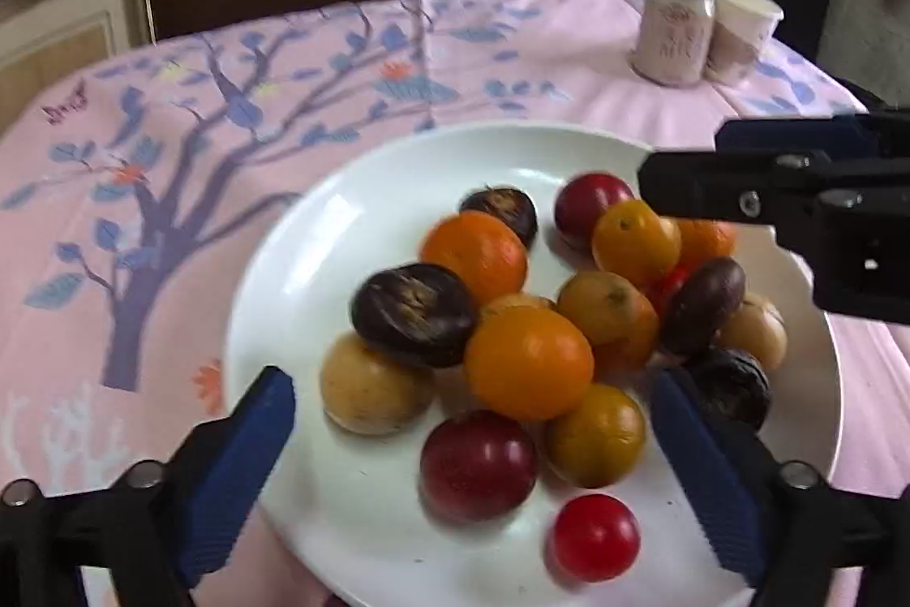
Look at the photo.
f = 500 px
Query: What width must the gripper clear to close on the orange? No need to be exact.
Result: Approximately 40 mm.
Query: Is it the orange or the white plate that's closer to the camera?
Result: The orange, by the look of it.
